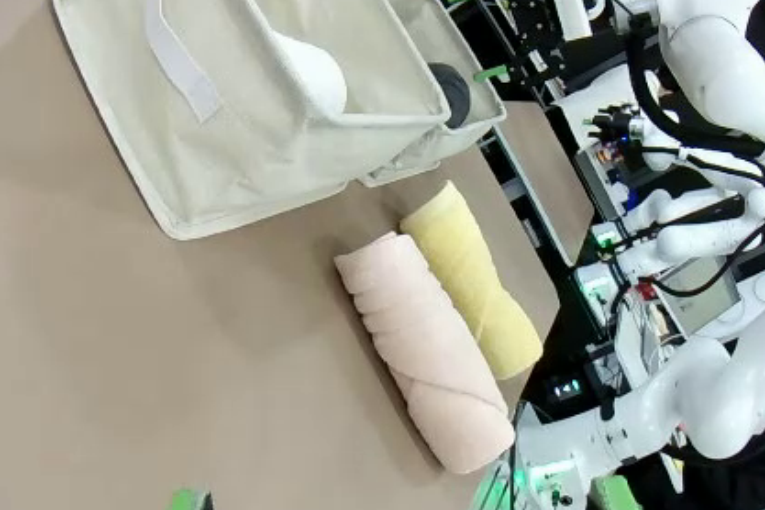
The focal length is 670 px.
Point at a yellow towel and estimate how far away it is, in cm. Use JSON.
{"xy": [443, 228], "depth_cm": 69.7}
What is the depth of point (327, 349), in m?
0.512
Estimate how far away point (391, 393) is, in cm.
56.1
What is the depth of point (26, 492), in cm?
26.0
